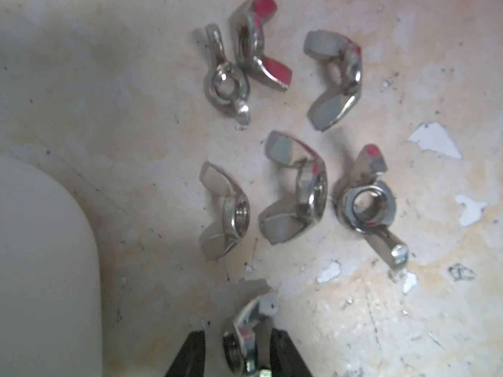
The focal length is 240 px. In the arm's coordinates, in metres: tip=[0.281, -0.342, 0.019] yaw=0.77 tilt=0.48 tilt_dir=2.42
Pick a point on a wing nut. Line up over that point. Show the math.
Wing nut: pixel (249, 348)
Where the gripper would land: (244, 341)
Offset right in the picture ≈ 0.002 m
Offset up in the picture ≈ 0.002 m
Picture right, in the arm's axes = (cos(yaw), sin(yaw)) = (cos(0.77), sin(0.77)) = (0.718, 0.696)
Picture up, in the arm's axes = (-sin(yaw), cos(yaw)) = (-0.696, 0.718)
Move = offset right × picture right + offset up × picture up = 0.002 × (0.718, 0.696) + 0.002 × (-0.696, 0.718) = (0.000, 0.003) m
Target = tip + move = (0.281, -0.342) + (0.000, 0.003) = (0.281, -0.339) m
Distance to move = √(0.000² + 0.003²) = 0.003 m
Lined up to begin with (within 0.02 m)? 0.003 < 0.02, so yes
